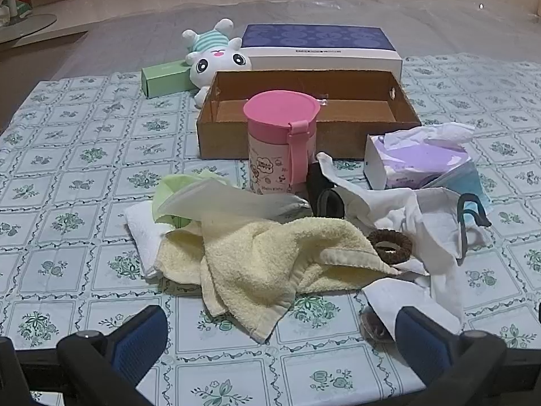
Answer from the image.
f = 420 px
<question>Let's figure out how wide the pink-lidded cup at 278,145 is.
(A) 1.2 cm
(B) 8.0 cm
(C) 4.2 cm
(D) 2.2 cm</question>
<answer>(B)</answer>
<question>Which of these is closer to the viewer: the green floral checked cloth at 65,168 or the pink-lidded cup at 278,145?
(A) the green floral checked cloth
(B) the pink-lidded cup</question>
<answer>(B)</answer>
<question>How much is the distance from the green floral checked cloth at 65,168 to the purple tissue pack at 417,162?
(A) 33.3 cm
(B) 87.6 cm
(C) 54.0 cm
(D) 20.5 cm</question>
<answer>(C)</answer>
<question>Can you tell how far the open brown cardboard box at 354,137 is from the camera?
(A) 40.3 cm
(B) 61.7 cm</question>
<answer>(B)</answer>
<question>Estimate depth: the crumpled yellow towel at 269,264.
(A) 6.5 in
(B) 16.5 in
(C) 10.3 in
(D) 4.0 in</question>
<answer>(B)</answer>
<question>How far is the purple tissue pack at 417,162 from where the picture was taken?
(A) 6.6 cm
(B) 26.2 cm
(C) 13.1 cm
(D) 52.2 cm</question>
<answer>(D)</answer>
